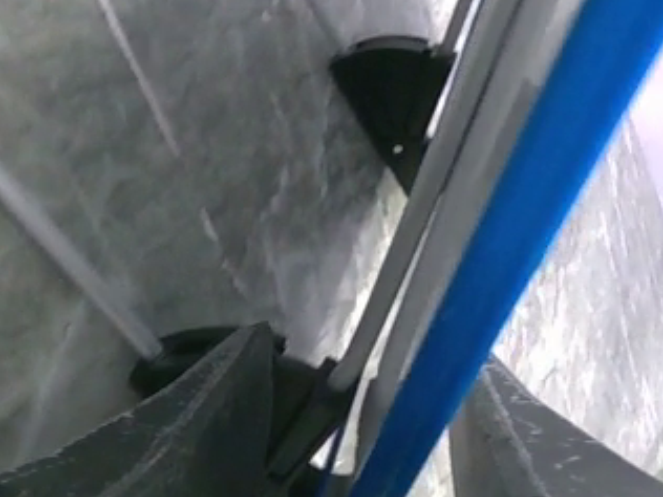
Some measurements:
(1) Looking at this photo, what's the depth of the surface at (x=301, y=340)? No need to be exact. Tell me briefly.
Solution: Estimated at 0.24 meters.
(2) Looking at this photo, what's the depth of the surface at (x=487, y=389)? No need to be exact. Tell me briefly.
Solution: Estimated at 0.11 meters.
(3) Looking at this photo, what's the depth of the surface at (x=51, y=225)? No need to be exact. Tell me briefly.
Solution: Estimated at 0.18 meters.
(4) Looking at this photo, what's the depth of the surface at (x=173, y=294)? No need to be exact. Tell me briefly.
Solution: Estimated at 0.20 meters.
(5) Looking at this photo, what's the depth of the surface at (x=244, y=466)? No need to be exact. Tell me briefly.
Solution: Estimated at 0.11 meters.
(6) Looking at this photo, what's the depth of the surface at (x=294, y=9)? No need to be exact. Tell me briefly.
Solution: Estimated at 0.29 meters.
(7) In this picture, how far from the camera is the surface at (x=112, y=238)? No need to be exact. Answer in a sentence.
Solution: I'd say 0.19 meters.
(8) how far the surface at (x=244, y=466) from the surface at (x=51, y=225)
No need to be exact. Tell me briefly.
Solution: About 0.09 meters apart.
